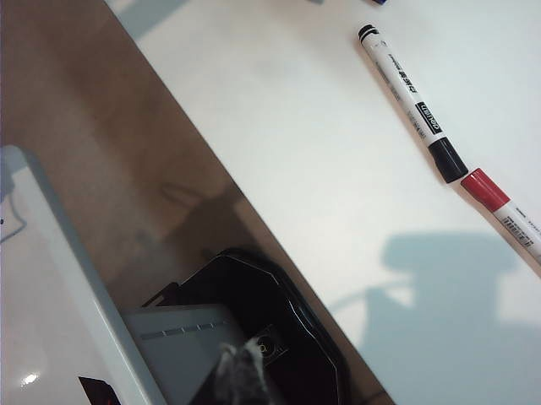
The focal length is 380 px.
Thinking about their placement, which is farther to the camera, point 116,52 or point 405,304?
point 116,52

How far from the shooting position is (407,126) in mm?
308

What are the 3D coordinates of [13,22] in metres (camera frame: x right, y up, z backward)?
(-1.143, 0.782, -1.666)

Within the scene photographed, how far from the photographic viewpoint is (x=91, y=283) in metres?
0.390

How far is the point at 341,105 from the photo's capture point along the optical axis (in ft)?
1.070

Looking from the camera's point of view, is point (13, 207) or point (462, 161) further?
point (13, 207)

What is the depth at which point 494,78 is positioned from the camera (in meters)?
0.294

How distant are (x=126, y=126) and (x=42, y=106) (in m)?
0.422

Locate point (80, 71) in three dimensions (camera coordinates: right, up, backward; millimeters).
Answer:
(-758, 508, -1506)

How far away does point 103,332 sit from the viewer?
37.4 cm

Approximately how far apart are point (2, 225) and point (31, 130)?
1.330 m

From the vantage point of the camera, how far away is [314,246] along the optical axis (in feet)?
1.035

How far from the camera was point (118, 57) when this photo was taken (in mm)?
1460

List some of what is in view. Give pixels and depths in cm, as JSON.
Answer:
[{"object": "red marker", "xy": [506, 214], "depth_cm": 26.6}]

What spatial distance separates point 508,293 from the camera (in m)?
0.271

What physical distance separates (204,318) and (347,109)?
638 mm

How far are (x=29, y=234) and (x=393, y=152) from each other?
15.21 inches

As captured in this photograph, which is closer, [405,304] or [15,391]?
[405,304]
